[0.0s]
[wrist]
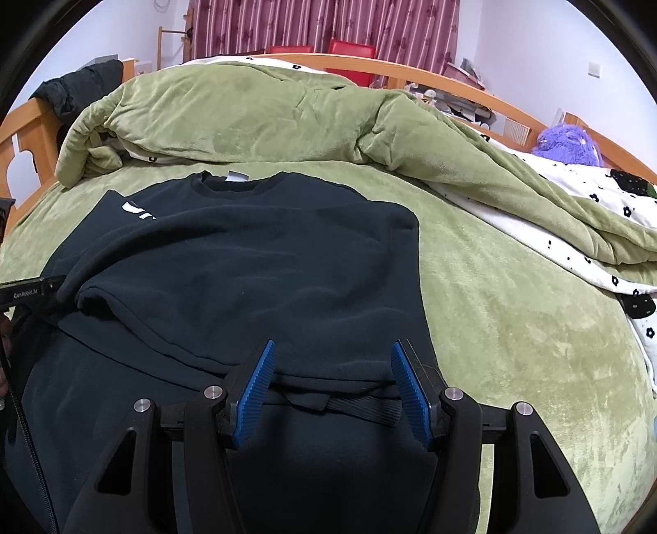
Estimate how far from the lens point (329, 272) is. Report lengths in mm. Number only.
244
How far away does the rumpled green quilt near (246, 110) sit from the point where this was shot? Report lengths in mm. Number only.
441
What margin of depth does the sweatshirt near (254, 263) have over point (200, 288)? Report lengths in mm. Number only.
35
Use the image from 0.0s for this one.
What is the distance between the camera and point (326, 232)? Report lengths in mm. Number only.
290
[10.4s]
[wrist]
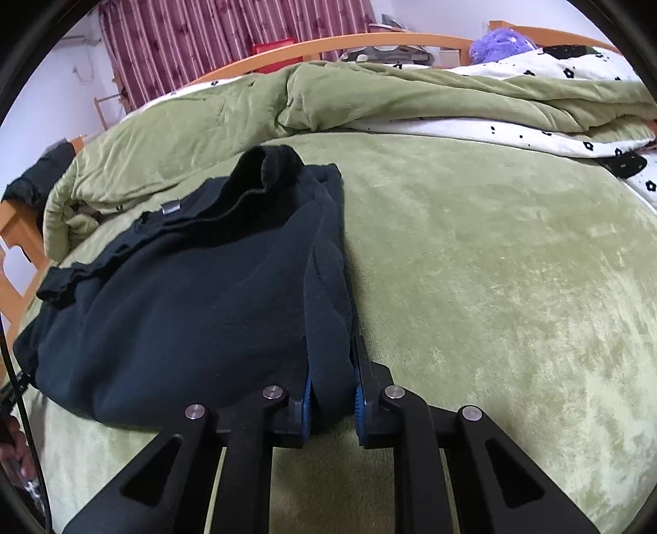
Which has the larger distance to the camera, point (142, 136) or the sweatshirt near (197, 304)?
point (142, 136)
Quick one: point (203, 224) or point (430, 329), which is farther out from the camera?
point (203, 224)
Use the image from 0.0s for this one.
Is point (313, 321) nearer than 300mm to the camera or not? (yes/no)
yes
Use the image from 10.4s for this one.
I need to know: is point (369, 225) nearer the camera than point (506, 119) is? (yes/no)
yes
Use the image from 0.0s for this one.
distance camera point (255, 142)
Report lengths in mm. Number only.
443
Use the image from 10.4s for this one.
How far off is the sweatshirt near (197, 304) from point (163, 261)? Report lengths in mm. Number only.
66
